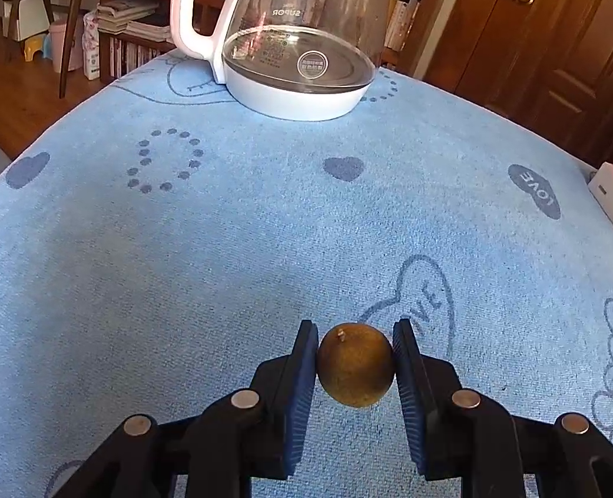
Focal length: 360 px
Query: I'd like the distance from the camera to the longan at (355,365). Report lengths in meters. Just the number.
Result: 0.109
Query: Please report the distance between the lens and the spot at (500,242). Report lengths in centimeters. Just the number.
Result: 25.2
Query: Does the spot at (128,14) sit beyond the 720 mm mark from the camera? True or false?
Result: true
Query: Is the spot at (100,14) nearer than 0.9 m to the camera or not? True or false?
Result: false
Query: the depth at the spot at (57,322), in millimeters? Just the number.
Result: 149
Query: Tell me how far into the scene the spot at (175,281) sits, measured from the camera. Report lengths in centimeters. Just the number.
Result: 18.1
